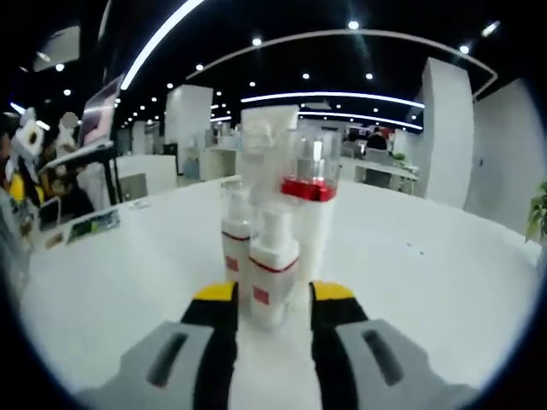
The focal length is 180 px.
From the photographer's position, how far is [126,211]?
0.349 metres

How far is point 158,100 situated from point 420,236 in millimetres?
6335

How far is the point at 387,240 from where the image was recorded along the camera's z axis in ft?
0.947

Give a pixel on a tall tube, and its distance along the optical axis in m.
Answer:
(267, 142), 0.140 m

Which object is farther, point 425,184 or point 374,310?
point 425,184

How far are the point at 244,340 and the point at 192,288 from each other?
88 millimetres

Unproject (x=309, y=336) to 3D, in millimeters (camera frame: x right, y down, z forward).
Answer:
(32, 119, 126)

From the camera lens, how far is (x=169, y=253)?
0.746 feet

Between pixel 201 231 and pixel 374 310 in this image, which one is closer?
pixel 374 310

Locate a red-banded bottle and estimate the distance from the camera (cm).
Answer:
(312, 205), 11.6 cm

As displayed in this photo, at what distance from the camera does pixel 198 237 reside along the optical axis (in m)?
0.281

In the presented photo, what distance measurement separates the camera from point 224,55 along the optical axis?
99.37 inches

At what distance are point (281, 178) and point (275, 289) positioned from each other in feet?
0.271

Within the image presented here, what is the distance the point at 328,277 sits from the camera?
0.671ft

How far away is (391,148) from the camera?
15.832 feet

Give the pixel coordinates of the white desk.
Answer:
(427, 273)

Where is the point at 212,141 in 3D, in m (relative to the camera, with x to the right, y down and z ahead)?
(-1.338, -1.358, 3.575)

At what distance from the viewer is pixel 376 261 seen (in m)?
0.229

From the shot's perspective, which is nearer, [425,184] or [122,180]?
[122,180]

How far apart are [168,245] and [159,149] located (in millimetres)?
5629
